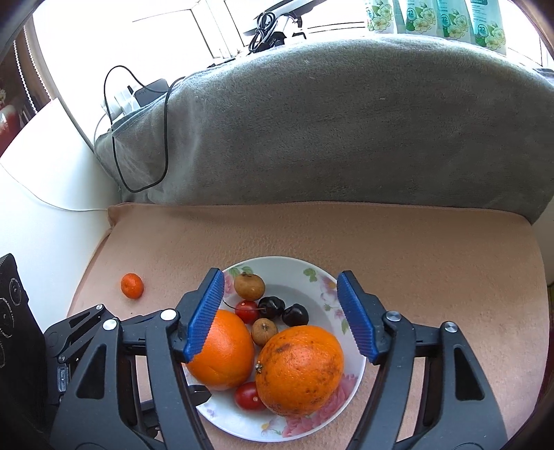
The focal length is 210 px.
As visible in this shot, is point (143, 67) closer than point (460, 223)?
No

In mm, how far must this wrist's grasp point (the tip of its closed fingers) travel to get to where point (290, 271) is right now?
74

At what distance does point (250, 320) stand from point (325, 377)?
10.5cm

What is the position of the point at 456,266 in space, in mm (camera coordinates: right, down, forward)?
(181, 48, 157)

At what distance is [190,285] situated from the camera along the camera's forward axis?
0.259m

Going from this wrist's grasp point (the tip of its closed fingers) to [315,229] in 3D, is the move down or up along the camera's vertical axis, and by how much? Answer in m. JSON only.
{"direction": "up", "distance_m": 0.024}

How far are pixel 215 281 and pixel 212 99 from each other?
0.545 ft

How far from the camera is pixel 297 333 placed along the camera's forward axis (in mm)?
129

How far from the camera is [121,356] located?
0.051 meters

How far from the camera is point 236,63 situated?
16.1cm

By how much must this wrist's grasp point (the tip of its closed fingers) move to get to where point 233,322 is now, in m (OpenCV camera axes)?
(-0.039, 0.050, 0.031)

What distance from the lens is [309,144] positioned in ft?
0.612

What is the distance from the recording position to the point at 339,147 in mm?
181

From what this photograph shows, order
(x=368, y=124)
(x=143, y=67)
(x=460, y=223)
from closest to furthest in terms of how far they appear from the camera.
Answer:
(x=368, y=124), (x=460, y=223), (x=143, y=67)

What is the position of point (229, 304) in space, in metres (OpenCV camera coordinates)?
(-0.052, 0.091, 0.209)

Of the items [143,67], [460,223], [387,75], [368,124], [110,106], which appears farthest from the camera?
[143,67]

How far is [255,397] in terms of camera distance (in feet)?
0.406

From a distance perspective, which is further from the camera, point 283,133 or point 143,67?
point 143,67

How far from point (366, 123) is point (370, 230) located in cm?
11.4

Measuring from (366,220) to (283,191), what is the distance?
10.1 cm

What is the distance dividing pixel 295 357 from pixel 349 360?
0.055m

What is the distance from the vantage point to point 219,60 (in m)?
0.753

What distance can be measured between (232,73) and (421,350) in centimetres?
23.1

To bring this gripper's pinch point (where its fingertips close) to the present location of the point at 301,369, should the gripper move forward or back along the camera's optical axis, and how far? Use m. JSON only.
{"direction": "back", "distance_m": 0.026}

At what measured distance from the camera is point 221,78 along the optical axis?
16.5 cm

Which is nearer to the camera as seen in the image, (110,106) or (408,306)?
(408,306)

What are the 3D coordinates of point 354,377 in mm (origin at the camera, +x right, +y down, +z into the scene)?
(56, 118, 119)
